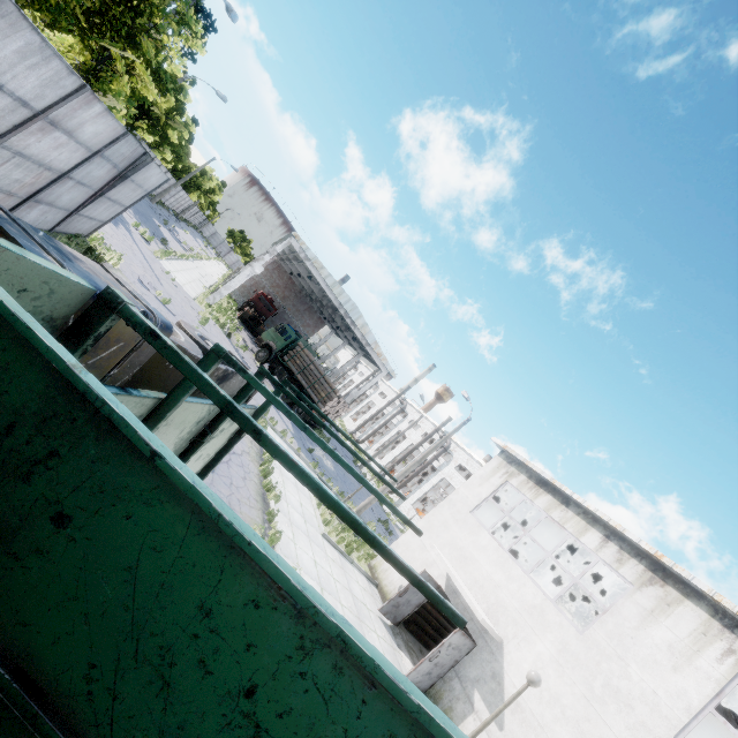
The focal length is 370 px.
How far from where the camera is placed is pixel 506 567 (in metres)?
12.9

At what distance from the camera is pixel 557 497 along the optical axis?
542 inches

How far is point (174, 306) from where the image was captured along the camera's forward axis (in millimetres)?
18234

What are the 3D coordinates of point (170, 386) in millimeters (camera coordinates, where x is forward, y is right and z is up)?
(3973, -2142, -192)

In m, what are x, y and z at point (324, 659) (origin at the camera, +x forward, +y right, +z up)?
(0.97, -0.12, -0.76)

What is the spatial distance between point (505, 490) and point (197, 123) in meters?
52.8

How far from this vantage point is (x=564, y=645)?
34.0 ft

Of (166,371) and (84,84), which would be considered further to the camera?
(84,84)

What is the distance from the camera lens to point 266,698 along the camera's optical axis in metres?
0.96

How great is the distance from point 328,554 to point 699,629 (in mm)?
10323

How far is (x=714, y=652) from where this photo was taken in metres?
8.73

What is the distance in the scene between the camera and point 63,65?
224 inches

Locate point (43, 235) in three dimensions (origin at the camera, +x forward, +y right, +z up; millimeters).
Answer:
(2430, -2145, 877)

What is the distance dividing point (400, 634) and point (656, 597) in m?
8.20

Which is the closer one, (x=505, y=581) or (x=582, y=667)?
(x=582, y=667)

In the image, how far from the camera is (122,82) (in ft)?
36.6

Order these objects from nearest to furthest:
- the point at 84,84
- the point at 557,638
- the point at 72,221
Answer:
the point at 84,84 < the point at 557,638 < the point at 72,221

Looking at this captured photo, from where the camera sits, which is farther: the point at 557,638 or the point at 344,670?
the point at 557,638

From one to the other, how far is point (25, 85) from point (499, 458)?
17.8 m

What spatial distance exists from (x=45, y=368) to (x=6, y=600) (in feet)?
2.06

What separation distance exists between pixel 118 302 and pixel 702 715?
1336 centimetres

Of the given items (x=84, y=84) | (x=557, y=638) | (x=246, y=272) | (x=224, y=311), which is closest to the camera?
(x=84, y=84)

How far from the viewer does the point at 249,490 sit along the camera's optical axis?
10.8 meters
